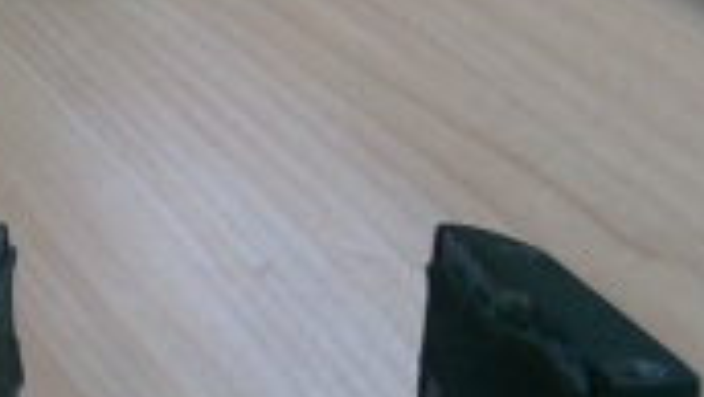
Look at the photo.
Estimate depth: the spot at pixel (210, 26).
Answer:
about 25.2 cm
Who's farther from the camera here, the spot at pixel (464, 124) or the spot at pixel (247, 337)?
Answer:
the spot at pixel (464, 124)
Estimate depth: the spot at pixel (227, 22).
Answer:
about 25.3 cm
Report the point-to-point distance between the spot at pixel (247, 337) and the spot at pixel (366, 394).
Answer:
about 2.9 cm
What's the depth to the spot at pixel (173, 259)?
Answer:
about 21.0 cm
